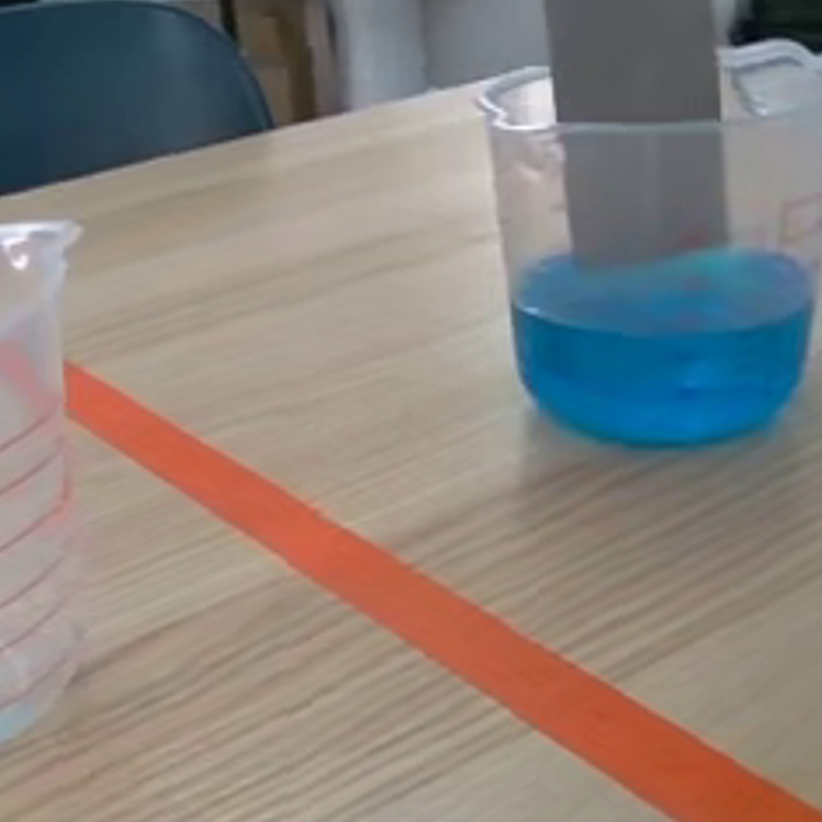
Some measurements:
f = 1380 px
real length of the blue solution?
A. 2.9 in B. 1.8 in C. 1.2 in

A. 2.9 in

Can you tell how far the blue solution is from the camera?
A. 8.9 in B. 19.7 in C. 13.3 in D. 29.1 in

C. 13.3 in

